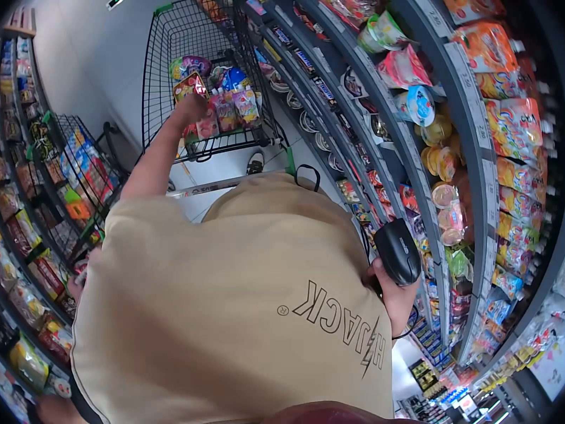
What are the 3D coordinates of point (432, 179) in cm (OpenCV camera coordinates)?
(45.9, -9.9, 54.3)

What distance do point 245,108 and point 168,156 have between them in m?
0.42

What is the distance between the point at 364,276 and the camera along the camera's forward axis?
1.161 ft

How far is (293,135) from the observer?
1477mm

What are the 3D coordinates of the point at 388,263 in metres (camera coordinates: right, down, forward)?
(0.159, 0.077, 0.290)

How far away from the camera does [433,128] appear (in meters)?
0.44

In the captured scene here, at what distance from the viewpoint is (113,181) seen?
2.913 feet

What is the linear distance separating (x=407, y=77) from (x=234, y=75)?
63.2 centimetres

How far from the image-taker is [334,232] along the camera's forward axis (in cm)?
34.8

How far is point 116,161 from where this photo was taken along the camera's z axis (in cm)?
101.8

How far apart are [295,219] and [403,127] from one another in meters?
0.42

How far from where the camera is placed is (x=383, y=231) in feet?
0.98

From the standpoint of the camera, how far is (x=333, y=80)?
0.64m

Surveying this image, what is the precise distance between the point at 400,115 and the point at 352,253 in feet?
1.29

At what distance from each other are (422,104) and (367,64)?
0.557 ft

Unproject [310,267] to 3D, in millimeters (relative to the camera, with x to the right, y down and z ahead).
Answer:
(35, 68, 262)

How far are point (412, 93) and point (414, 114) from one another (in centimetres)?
5.2

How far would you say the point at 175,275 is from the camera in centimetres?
20.4
